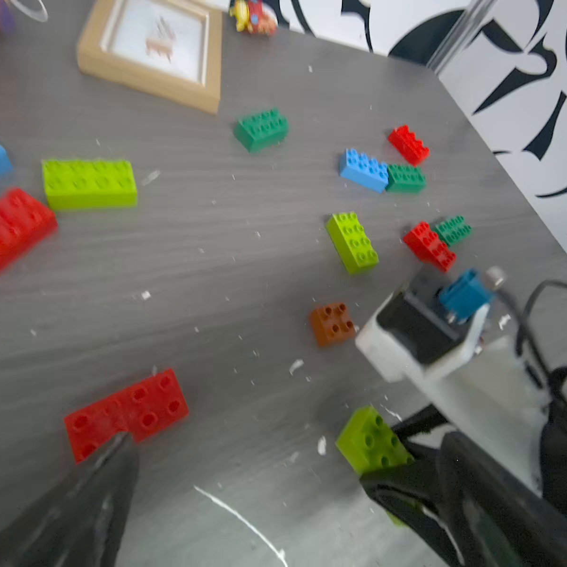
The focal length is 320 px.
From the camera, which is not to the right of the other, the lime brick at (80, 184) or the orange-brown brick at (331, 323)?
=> The lime brick
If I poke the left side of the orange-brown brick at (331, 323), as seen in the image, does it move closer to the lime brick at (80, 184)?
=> No
